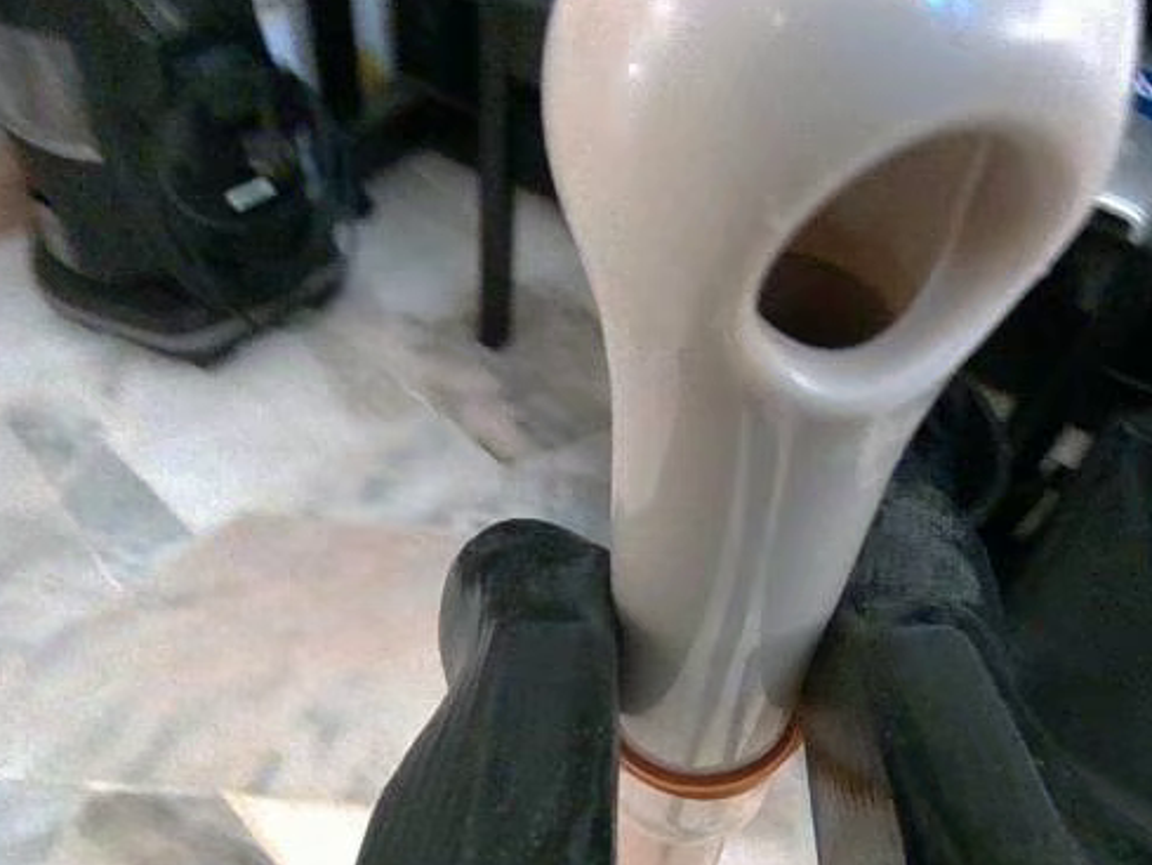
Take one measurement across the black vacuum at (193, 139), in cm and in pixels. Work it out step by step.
Actual span: about 31.6 cm
Edges: (27, 179), (318, 109)
Span in pixels = sqrt((318 - 27)^2 + (179 - 109)^2) = 299 px
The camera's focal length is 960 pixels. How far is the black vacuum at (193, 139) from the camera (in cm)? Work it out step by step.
Distance = focal length * actual span / span in pixels = 960 * 31.6 / 299 = 101.5 cm
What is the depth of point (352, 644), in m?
0.940
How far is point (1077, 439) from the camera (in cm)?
104.2
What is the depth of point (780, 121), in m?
0.071
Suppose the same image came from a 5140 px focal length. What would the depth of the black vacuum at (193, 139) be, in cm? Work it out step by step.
Distance = focal length * actual span / span in pixels = 5140 * 31.6 / 299 = 543.2 cm
